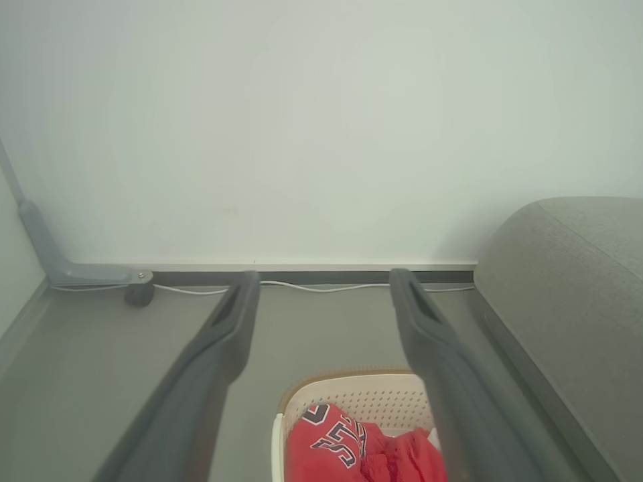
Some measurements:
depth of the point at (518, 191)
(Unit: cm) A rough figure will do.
77 centimeters
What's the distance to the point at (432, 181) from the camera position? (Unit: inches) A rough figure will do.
29 inches
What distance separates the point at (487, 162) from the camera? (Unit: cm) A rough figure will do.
71 centimeters
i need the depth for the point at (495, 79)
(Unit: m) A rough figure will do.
0.61 meters
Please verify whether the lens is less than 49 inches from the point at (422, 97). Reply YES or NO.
YES
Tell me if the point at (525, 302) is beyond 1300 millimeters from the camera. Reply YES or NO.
NO
